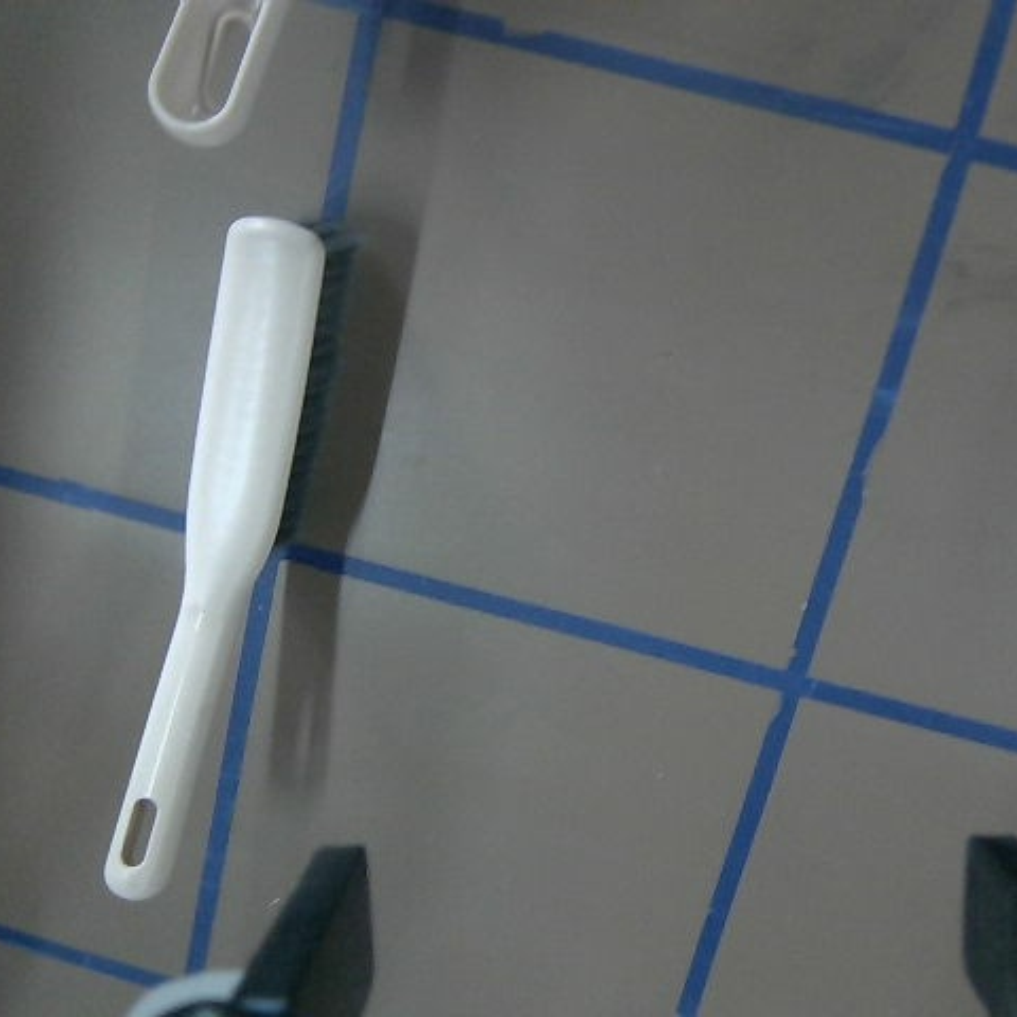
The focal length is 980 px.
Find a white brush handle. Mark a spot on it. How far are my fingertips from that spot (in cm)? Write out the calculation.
Where the fingertips would meet: at (663, 869), depth ~ 16.0 cm
White brush handle: at (272, 259), depth ~ 36.5 cm
Ahead = object depth - fingertip depth = 36.5 - 16.0 = 20.5 cm
Right of the fingertips ~ -13.2 cm
Down from the fingertips ~ -15.0 cm
Straight-line distance = sqrt(ahead**2 + right**2 + down**2) = sqrt(20.5**2 + (-13.2)**2 + (-15.0)**2) = 28.6 cm
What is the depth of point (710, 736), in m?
0.448
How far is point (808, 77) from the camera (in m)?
0.388
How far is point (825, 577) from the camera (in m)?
0.429
